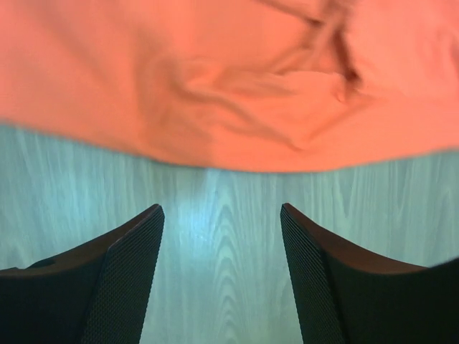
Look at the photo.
Q1. In the direction the gripper is pointing, how far off is the cloth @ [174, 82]?
A. 9 cm B. 6 cm C. 13 cm D. 18 cm
A1. C

